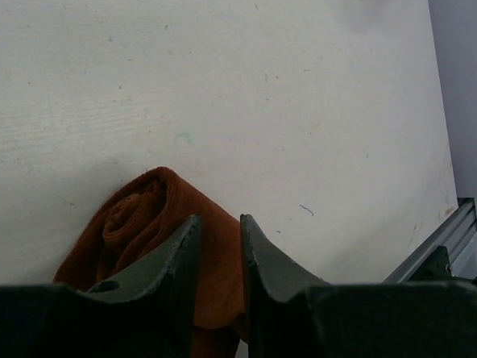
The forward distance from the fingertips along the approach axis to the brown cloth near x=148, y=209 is 1.8cm.
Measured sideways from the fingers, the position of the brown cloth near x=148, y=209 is 4.2cm to the left.
